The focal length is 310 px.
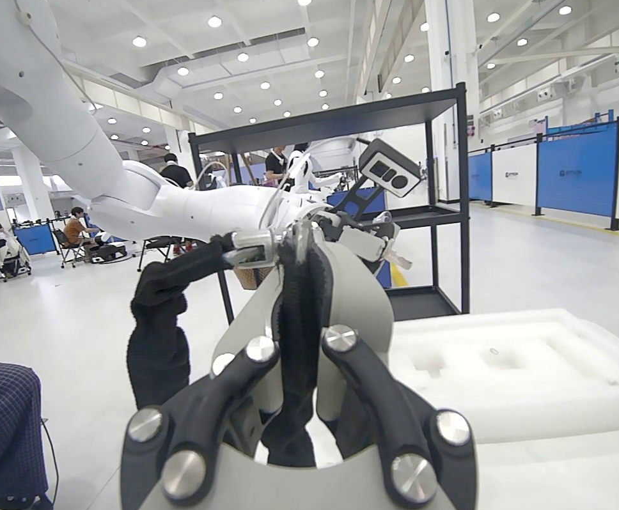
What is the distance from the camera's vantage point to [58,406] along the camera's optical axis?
1364mm

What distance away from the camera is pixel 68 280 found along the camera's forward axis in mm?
3648

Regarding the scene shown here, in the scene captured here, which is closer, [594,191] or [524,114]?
[594,191]

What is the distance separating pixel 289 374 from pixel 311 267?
0.041 meters

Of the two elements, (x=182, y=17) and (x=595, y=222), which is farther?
(x=182, y=17)

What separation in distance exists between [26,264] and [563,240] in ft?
22.691

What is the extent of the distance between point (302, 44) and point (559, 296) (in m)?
5.706

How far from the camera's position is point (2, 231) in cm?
401.4

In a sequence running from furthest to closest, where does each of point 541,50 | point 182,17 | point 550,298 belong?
point 541,50 > point 182,17 > point 550,298

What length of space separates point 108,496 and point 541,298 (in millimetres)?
2401

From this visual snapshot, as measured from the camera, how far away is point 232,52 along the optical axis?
18.088 ft

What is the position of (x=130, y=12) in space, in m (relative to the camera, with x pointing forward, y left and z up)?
(4.069, 2.460, 3.323)

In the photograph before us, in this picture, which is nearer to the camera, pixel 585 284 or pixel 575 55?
pixel 585 284

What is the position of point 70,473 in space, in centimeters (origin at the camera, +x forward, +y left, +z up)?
(97.8, 83.4, -76.0)

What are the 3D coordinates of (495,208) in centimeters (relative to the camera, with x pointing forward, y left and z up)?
(532.0, -320.1, 82.4)

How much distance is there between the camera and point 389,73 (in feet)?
18.293

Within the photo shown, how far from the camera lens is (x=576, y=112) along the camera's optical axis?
477.7cm

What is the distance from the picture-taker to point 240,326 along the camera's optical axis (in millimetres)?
95

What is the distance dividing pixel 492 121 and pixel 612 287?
4896 mm

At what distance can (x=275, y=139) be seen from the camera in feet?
3.326

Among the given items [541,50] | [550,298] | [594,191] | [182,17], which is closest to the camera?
[550,298]

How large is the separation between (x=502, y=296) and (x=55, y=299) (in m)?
4.003

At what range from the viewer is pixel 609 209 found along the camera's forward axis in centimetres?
311.2
